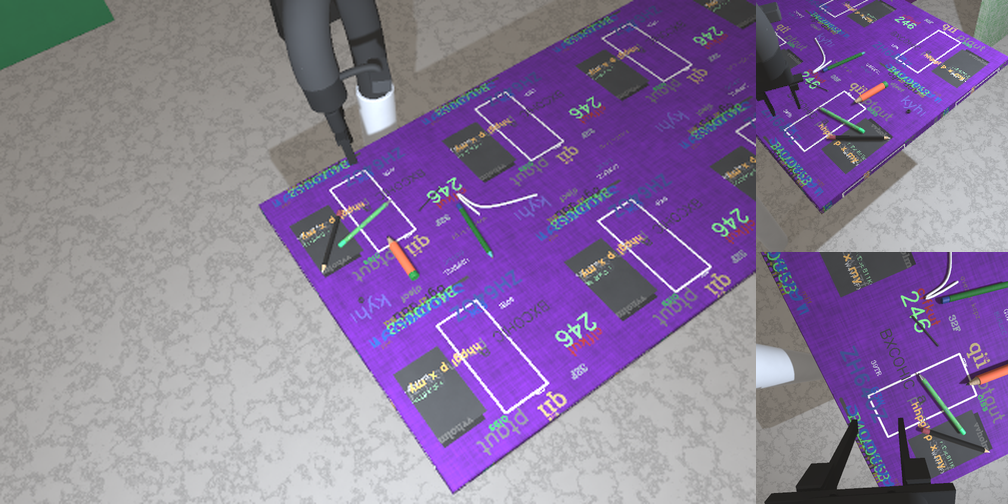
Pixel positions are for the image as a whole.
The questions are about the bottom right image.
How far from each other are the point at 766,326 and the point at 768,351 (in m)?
0.976

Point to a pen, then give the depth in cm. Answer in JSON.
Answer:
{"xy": [942, 405], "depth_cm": 25.3}

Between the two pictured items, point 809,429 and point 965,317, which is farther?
point 809,429

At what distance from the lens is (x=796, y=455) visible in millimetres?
1099

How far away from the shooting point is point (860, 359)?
266 mm

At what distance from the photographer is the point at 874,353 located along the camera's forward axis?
0.264m

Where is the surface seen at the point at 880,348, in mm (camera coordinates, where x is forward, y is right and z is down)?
(263, -1, -55)

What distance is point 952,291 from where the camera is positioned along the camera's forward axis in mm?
248

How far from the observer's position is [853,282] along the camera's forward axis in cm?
25.8

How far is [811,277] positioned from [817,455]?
3.774 feet

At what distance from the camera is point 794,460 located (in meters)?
1.102

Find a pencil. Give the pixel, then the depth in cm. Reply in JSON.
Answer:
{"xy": [953, 440], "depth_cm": 25.5}

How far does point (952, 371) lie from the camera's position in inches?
10.13

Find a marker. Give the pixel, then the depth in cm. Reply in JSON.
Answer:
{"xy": [996, 373], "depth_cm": 23.6}

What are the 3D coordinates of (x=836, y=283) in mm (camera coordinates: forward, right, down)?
(260, -78, -166)

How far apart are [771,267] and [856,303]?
15.1cm

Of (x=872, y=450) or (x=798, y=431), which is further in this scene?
(x=798, y=431)

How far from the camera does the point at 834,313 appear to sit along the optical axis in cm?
26.3

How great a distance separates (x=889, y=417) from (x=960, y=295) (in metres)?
0.255

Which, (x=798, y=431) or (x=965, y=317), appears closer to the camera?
(x=965, y=317)
